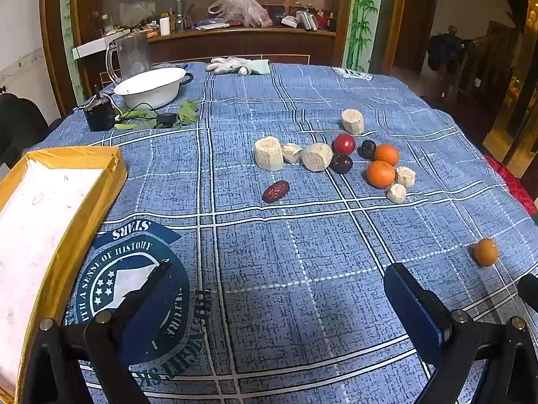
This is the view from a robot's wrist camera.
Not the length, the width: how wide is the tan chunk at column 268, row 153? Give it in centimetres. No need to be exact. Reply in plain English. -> The tan chunk at column 268, row 153 is roughly 3 cm across.
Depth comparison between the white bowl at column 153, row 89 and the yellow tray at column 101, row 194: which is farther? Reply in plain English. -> Given the white bowl at column 153, row 89 and the yellow tray at column 101, row 194, the farther one from the lens is the white bowl.
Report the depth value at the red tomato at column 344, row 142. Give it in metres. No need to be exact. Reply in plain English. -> Measured from the camera, the red tomato at column 344, row 142 is 0.31 m away.
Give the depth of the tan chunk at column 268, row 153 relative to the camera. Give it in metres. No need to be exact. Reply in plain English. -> Relative to the camera, the tan chunk at column 268, row 153 sits at a depth of 0.27 m.
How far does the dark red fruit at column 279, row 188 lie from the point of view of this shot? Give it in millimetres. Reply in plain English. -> The z-distance from the camera to the dark red fruit at column 279, row 188 is 246 mm.
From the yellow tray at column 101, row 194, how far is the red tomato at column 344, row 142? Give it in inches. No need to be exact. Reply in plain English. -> The vector from the yellow tray at column 101, row 194 to the red tomato at column 344, row 142 has a length of 12 in.
